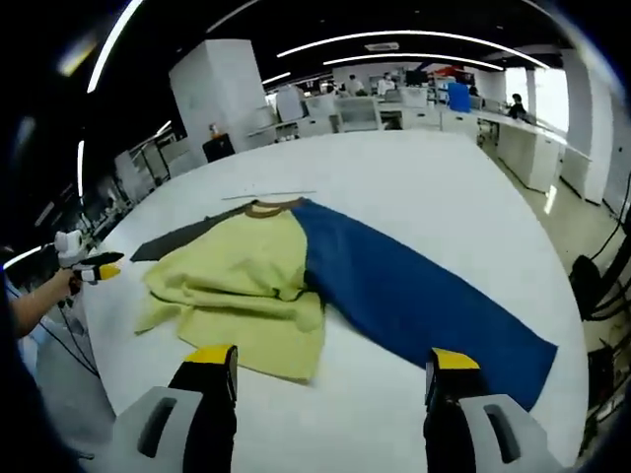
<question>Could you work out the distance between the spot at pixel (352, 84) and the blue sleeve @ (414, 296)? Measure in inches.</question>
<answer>233.2</answer>
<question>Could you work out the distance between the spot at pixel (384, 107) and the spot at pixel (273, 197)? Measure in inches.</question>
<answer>80.2</answer>
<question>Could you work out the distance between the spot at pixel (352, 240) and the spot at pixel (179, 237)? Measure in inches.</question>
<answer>16.5</answer>
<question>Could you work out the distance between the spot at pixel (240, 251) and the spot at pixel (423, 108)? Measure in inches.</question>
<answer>84.9</answer>
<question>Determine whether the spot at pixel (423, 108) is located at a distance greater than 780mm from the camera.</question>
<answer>yes</answer>
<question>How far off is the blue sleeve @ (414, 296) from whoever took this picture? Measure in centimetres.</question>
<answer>19.0</answer>
